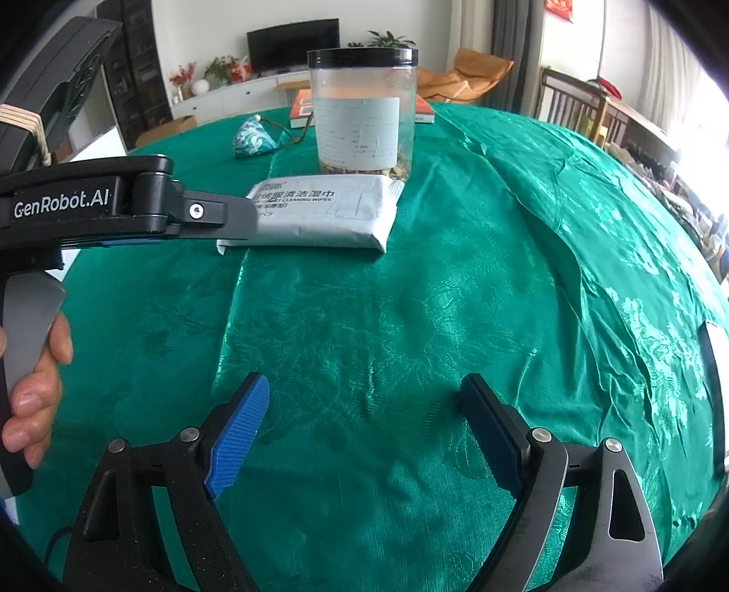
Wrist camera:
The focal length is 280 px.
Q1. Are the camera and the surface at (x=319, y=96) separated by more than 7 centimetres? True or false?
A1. True.

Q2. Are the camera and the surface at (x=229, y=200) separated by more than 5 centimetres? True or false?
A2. True.

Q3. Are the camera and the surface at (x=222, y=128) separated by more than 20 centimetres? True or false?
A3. True.

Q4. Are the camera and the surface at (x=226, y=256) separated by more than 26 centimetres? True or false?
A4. False.

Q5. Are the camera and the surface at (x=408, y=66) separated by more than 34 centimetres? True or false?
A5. False.

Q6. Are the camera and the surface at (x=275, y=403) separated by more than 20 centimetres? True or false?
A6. False.

